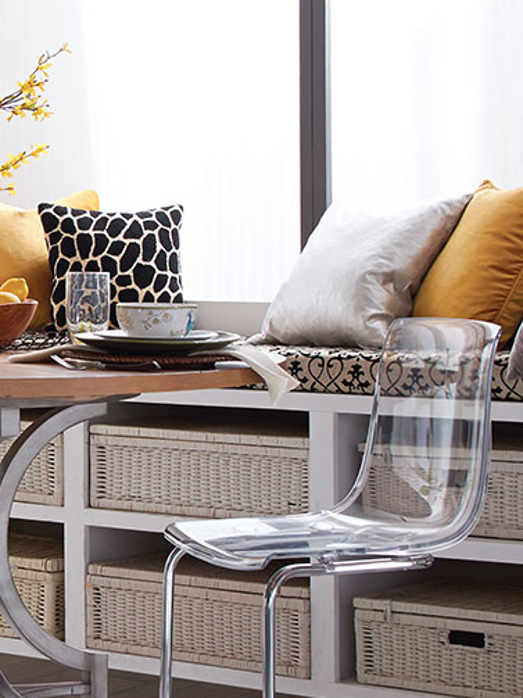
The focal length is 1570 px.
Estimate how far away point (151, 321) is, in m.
2.49
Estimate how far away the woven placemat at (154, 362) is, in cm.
244.5
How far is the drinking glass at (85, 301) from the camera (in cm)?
263.3
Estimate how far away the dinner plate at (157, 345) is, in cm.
245.5
